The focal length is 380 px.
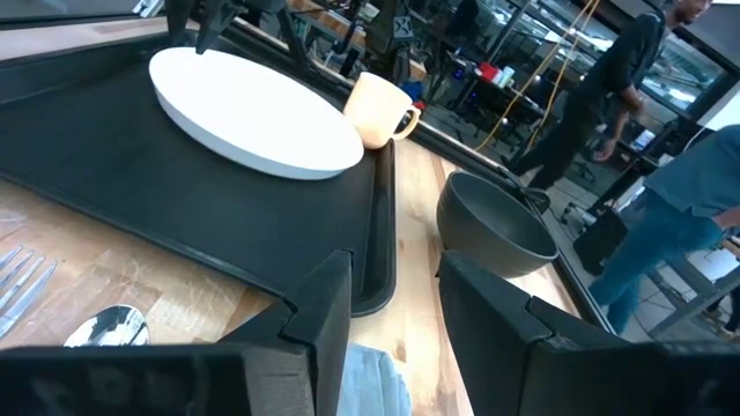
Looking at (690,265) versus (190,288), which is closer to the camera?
(190,288)

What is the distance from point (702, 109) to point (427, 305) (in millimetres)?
5345

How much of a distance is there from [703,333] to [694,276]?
1.397 feet

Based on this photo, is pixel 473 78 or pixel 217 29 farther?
pixel 473 78

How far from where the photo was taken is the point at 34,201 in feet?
0.785

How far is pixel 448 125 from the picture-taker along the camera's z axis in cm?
382.4

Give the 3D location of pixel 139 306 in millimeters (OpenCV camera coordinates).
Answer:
(-134, 58, 220)

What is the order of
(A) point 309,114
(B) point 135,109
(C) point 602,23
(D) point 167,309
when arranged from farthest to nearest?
(C) point 602,23, (A) point 309,114, (B) point 135,109, (D) point 167,309

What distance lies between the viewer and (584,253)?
3405 millimetres

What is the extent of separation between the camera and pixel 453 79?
3.853 meters

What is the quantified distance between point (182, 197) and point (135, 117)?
0.393 ft

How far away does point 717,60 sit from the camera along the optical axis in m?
3.944

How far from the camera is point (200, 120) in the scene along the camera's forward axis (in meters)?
0.408

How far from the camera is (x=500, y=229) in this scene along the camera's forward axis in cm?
49.9

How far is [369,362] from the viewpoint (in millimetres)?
254

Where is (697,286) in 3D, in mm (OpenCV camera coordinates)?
(2372, 560, 2661)

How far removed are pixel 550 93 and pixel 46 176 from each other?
4433mm
